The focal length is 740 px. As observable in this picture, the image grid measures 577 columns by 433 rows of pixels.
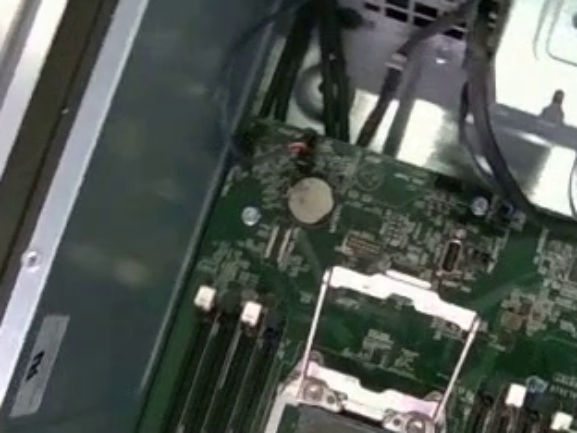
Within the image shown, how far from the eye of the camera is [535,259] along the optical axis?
0.31 m

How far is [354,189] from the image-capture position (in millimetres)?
327

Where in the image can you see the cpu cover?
[391,334]

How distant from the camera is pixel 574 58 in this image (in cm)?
24.1

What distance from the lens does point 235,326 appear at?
0.32 meters

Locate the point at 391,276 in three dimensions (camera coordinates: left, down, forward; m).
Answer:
(-0.045, 0.026, 0.318)

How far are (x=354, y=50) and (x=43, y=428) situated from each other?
0.718 feet

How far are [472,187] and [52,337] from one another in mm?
186

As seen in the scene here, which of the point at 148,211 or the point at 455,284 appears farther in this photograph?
the point at 455,284

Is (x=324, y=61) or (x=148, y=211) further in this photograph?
(x=324, y=61)

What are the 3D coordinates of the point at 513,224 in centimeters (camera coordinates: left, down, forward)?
(-9.9, 0.3, 31.5)

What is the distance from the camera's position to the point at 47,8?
378 millimetres

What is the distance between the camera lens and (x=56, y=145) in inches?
7.25

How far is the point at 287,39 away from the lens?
1.169 ft

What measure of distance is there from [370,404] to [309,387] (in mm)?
27

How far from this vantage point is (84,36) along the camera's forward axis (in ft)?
0.61

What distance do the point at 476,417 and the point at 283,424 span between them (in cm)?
8.2
